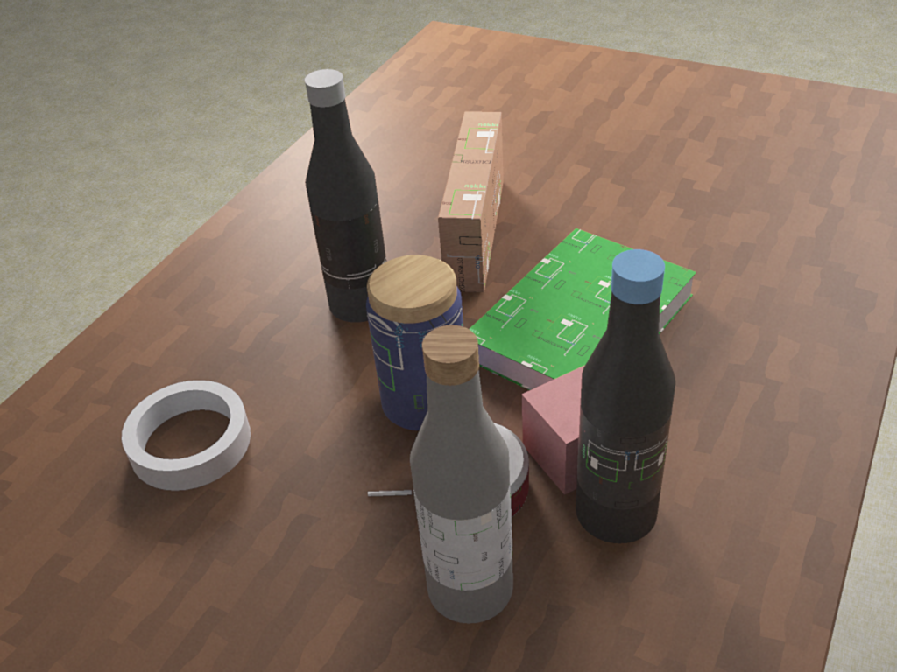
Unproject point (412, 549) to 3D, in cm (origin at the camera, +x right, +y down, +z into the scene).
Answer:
(-2.6, 15.6, 69.3)

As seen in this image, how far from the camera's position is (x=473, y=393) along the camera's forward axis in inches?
20.68

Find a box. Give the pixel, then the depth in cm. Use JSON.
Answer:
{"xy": [472, 199], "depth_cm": 87.0}

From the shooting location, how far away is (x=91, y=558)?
705 millimetres

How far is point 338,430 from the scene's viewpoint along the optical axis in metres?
0.79

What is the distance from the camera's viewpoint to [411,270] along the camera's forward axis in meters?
0.72

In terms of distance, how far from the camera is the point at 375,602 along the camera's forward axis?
2.175ft

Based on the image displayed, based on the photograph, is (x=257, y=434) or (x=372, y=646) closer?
(x=372, y=646)

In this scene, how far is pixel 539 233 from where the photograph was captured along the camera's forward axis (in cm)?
96.9

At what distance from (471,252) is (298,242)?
208mm

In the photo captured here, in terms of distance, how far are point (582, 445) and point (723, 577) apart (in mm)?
137

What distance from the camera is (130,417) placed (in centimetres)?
77.7

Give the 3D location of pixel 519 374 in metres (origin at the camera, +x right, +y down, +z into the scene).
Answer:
(0.060, 0.032, 0.804)

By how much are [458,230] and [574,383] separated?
20.6 cm

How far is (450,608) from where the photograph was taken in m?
0.64

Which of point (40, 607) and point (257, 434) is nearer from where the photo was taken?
point (40, 607)

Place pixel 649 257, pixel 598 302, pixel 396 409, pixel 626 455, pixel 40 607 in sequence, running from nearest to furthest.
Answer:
pixel 649 257, pixel 626 455, pixel 40 607, pixel 396 409, pixel 598 302

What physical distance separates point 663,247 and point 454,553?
46.2 cm
